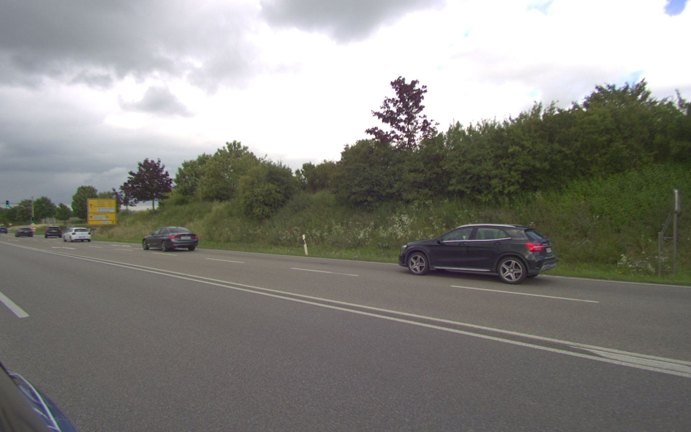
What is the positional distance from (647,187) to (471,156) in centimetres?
693

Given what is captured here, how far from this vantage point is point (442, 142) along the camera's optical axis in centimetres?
2100

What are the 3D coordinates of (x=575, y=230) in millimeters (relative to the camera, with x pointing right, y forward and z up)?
(9095, 14978, -555)

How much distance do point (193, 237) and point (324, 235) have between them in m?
7.47

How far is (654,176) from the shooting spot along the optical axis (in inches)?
601

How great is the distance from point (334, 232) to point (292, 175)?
39.7 feet

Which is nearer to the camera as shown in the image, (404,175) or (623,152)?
(623,152)

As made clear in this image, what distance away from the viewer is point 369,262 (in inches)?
640

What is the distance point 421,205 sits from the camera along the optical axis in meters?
21.5

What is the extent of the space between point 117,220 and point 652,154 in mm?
72172

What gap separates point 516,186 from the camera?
1739 centimetres

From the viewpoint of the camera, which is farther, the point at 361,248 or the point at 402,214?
the point at 402,214

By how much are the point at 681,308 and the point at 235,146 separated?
151 feet

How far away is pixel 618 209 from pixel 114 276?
17922mm

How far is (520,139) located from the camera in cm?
1777

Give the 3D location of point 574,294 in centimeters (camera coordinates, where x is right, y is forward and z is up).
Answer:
(495, 818, -165)

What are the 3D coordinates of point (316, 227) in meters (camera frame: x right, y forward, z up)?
(-1.85, 23.99, -0.73)

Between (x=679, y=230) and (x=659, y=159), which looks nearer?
(x=679, y=230)

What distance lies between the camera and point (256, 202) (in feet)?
95.4

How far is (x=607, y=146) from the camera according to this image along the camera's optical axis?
1790 centimetres

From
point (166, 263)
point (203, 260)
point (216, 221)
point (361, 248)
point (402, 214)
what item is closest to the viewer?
point (166, 263)

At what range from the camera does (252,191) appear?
29777 millimetres

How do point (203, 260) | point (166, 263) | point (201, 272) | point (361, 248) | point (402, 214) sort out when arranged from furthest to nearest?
point (402, 214), point (361, 248), point (203, 260), point (166, 263), point (201, 272)
